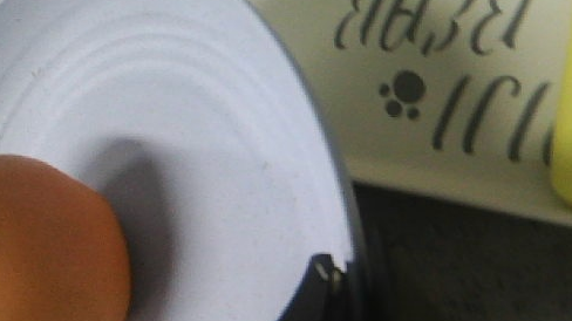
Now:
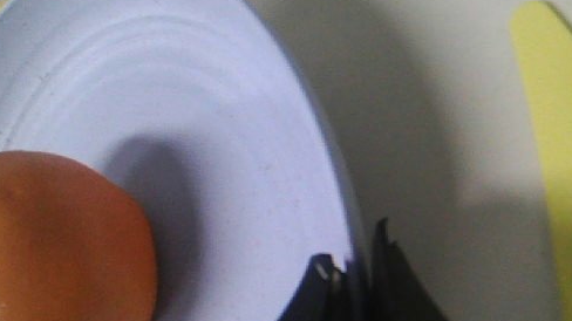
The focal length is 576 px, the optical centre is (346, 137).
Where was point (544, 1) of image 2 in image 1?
out of view
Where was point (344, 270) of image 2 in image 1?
on the gripper
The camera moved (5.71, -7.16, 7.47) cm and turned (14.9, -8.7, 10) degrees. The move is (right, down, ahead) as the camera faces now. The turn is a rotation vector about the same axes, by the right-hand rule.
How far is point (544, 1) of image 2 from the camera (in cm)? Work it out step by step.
Same point in image 1: out of view, so can't triangulate
Estimated depth ≈ 15.2 cm
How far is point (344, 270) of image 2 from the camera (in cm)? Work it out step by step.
Same point in image 1: it moves with the camera, so can't triangulate
Estimated depth ≈ 10.6 cm
